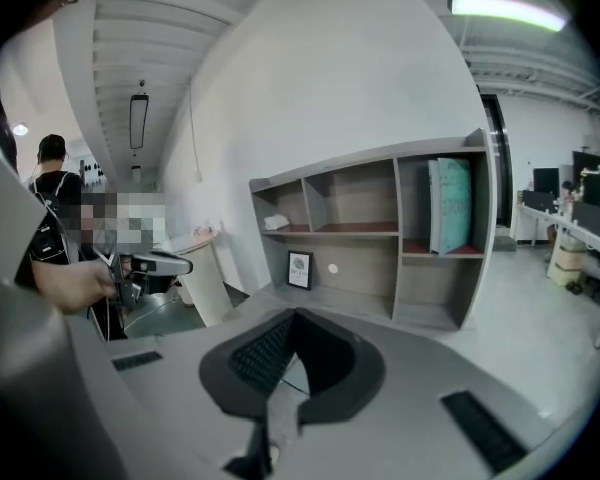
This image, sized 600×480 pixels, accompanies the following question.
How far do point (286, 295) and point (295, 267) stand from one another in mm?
160

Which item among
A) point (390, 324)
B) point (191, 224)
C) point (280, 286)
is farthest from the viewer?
point (191, 224)

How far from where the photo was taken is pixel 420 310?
1.599ft

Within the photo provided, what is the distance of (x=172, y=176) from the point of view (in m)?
2.006

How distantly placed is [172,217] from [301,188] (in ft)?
11.379

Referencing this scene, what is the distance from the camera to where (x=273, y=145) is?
27.15 inches

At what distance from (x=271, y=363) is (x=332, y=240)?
2.105 ft

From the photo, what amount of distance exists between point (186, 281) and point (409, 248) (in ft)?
4.411

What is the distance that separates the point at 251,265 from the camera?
3.928ft

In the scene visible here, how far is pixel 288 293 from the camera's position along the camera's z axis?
2.596 feet

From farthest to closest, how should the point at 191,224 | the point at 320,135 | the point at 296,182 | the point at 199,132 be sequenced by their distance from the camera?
1. the point at 191,224
2. the point at 199,132
3. the point at 296,182
4. the point at 320,135

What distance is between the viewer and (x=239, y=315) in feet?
2.200

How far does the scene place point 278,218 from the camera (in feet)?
2.493

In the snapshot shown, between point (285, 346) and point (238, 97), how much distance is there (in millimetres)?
1216

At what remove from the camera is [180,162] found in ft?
5.313

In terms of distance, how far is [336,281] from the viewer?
0.754m

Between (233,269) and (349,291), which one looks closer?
(349,291)

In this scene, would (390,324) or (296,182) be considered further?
(296,182)

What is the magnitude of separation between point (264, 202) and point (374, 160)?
0.560m

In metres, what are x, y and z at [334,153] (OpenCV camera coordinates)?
(0.137, -0.339, 0.541)

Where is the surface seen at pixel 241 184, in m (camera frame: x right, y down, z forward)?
(-0.391, -0.374, 0.939)

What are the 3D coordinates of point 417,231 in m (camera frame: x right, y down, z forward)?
(0.422, -0.027, 0.467)

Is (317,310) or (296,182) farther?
(296,182)
